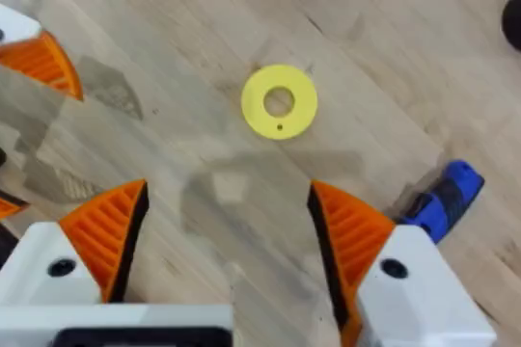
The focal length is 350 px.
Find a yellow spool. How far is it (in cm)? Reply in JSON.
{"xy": [277, 76], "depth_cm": 41.3}
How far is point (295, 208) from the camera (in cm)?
43.9
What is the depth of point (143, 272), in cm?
45.1
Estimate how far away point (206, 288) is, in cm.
45.0
